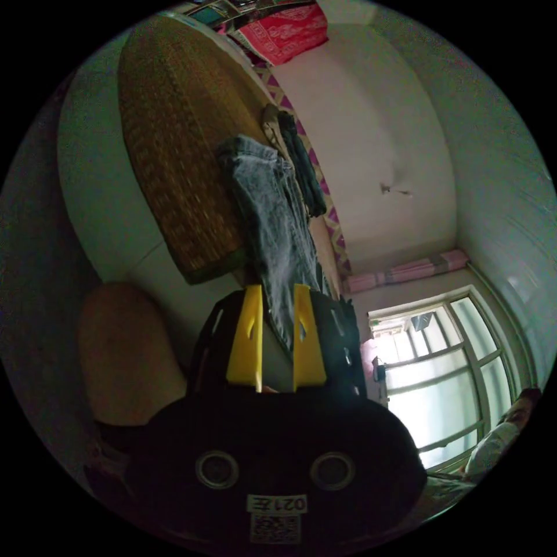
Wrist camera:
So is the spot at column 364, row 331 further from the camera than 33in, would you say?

yes

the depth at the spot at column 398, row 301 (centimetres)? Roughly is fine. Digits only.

207

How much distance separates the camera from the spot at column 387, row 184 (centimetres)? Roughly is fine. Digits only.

171

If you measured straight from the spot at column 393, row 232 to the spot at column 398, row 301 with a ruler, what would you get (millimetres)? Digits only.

1054

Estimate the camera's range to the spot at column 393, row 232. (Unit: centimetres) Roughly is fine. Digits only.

213

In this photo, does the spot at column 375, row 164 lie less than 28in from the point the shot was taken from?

no

